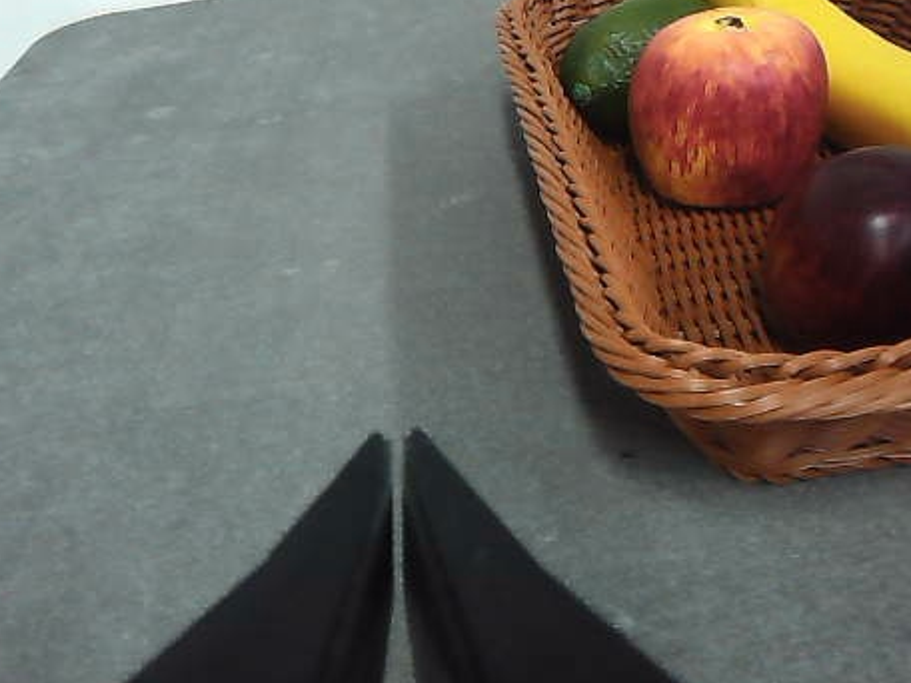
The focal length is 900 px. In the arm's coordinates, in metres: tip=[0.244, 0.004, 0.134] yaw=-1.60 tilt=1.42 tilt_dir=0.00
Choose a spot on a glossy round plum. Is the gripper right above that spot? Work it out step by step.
Glossy round plum: pixel (884, 246)
Where the gripper would land: below the picture
Error right in the picture ≈ 0.118 m
Error up in the picture ≈ 0.113 m
Picture right, in the arm's axes = (cos(yaw), sin(yaw)) = (cos(-1.60), sin(-1.60)) = (-0.029, -1.000)
Picture up, in the arm's axes = (-sin(yaw), cos(yaw)) = (1.000, -0.029)
Move = error right × picture right + error up × picture up = 0.118 × (-0.029, -1.000) + 0.113 × (1.000, -0.029) = (0.110, -0.121) m
New position = tip + move = (0.244, 0.004) + (0.110, -0.121) = (0.354, -0.117) m
Length of the move = √(0.110² + (-0.121)²) = 0.164 m
Lined up (within 0.02 m)? 0.164 ≥ 0.02, so no
